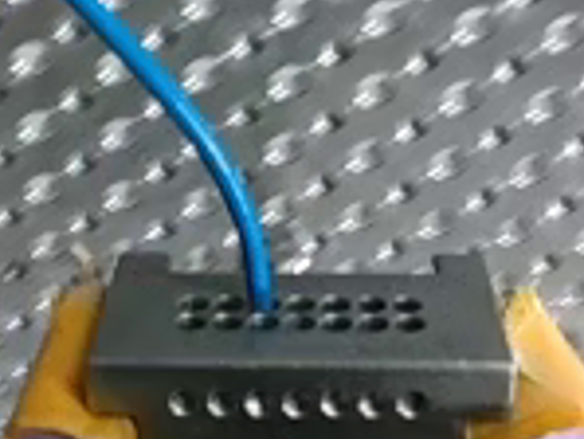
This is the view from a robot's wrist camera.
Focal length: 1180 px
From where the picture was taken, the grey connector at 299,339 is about 11.7 centimeters away.
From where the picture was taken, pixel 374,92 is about 27.3 centimeters away.
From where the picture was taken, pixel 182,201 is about 29.9 centimeters away.
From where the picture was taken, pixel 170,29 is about 26.5 centimeters away.
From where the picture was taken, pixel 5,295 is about 32.4 centimeters away.
